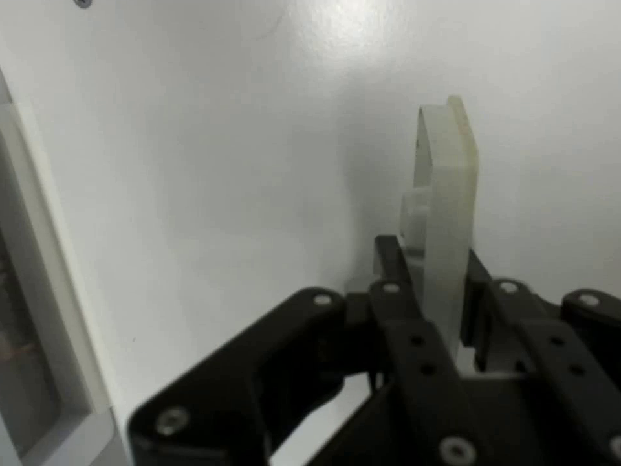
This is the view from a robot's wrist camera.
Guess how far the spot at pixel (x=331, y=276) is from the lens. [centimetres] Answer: around 20.6 cm
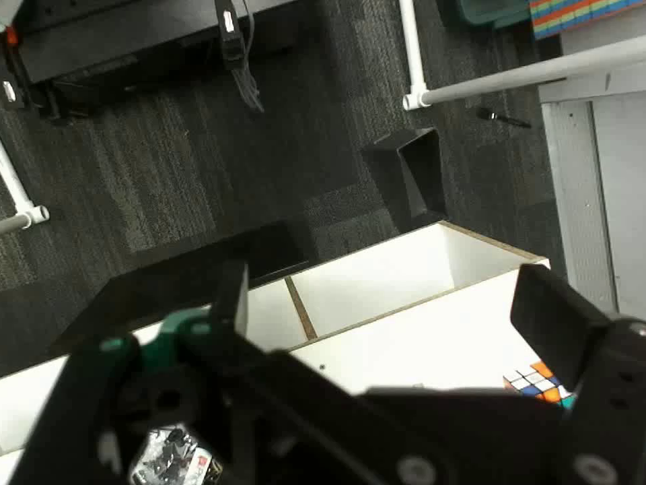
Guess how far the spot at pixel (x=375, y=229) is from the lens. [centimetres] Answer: around 141.3 cm
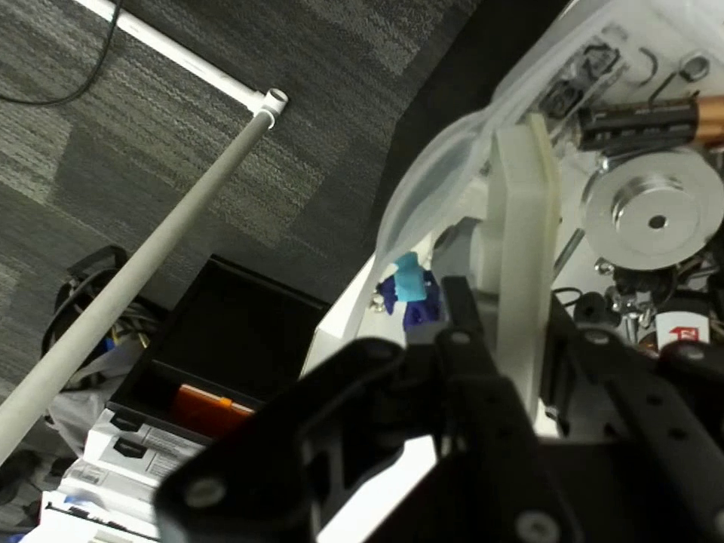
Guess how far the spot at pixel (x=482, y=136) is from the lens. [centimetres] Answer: around 14.5 cm
